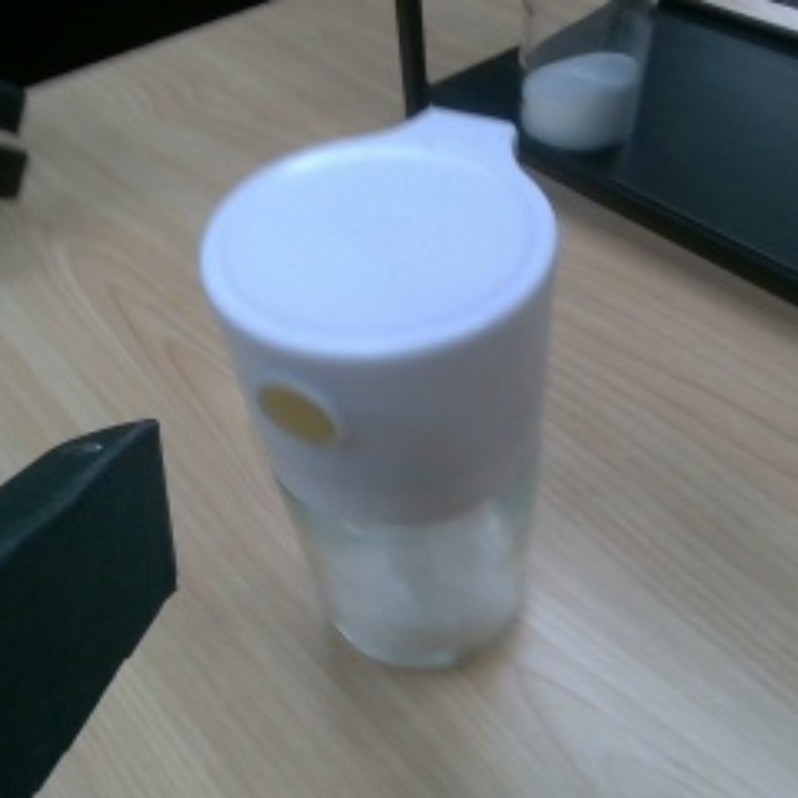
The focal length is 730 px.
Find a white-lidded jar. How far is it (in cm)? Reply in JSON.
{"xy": [387, 384], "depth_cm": 10.6}
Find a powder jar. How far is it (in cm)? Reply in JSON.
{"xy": [586, 78], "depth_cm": 32.6}
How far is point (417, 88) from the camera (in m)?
0.387
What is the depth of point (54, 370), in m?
0.282
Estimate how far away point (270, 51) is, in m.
0.465
